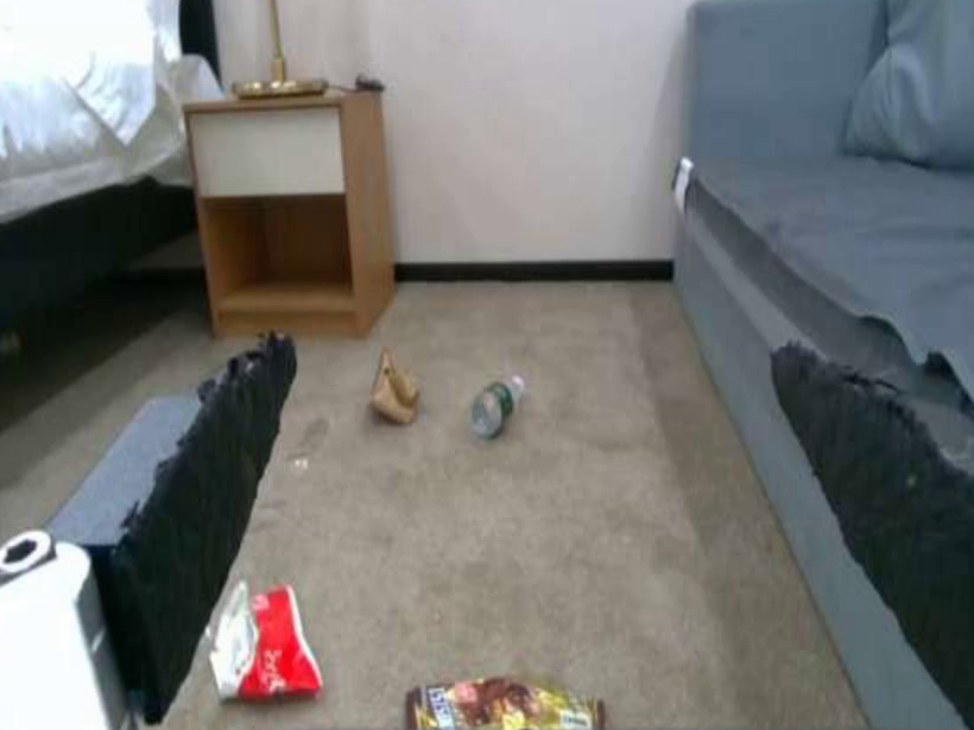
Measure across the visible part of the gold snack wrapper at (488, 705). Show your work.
Real size ≈ 20.8 cm
Endpoints: (406, 705), (603, 705)
Size in the image = 603 − 406 = 197 px
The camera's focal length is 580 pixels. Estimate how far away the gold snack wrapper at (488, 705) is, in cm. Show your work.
Distance from the camera = focal length × real size ÷ size in the image = 580 × 20.8 ÷ 197 = 61.2 cm
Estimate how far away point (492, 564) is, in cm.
78.9
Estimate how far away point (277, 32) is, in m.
1.43
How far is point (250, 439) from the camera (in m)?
0.10
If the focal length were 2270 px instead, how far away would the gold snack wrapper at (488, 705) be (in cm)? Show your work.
Distance from the camera = focal length × real size ÷ size in the image = 2270 × 20.8 ÷ 197 = 239.7 cm
